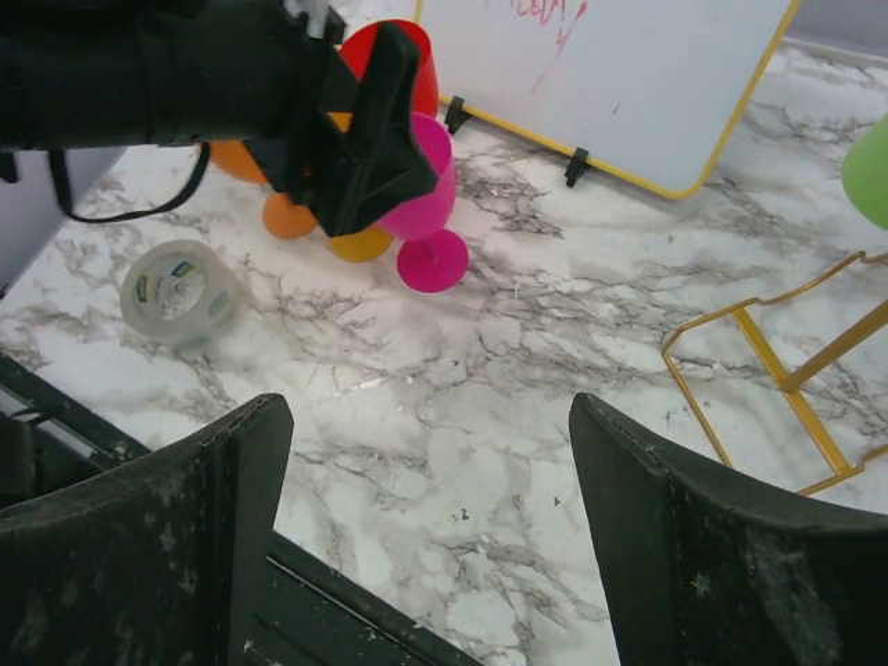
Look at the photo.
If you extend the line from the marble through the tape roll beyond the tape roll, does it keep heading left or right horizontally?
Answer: left
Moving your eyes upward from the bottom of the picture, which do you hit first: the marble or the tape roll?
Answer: the marble
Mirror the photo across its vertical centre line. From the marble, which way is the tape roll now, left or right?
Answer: right
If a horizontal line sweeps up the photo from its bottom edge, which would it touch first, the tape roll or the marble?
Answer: the marble
